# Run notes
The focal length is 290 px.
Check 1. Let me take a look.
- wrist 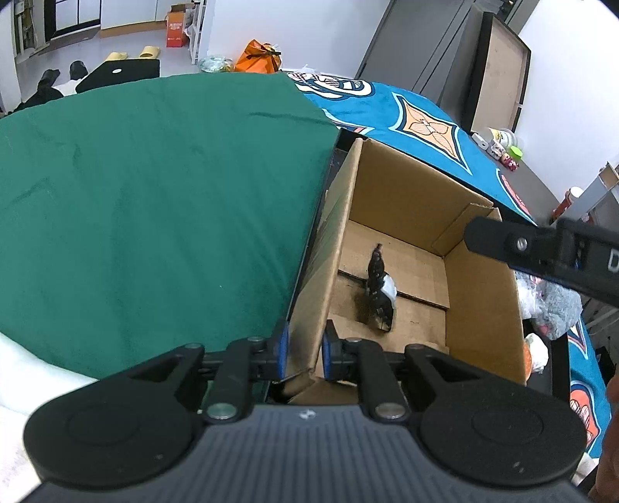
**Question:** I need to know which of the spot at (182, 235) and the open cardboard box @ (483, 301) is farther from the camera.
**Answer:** The spot at (182, 235)

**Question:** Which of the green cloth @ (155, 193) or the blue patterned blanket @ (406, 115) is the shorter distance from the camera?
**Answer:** The green cloth

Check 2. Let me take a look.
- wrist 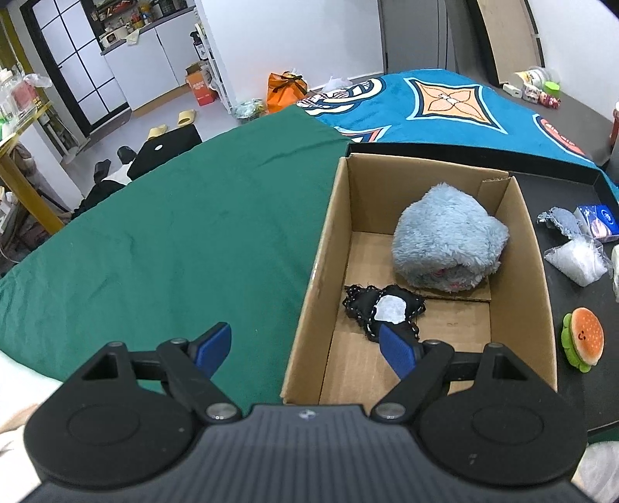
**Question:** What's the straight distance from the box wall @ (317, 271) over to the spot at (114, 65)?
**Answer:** Around 264.5 cm

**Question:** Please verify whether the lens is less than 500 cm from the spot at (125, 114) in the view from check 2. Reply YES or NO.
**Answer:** YES

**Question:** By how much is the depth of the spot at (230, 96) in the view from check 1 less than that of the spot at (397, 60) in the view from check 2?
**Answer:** 89.1 cm

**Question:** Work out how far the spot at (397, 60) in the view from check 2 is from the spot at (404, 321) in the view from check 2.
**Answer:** Around 162.6 cm

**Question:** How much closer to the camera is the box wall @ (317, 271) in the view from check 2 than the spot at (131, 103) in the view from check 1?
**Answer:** 16.0 cm

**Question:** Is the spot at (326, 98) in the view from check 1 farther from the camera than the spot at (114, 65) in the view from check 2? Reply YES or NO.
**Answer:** NO

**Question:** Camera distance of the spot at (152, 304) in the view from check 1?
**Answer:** Around 20.4 cm

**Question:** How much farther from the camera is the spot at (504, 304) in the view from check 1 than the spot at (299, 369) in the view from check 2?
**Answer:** 4.3 cm

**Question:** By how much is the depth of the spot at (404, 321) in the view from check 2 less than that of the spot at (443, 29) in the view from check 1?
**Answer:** 66.6 cm

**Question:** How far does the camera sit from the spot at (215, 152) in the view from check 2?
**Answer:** Around 46.8 cm

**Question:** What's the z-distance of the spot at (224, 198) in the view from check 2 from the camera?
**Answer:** Around 39.1 cm

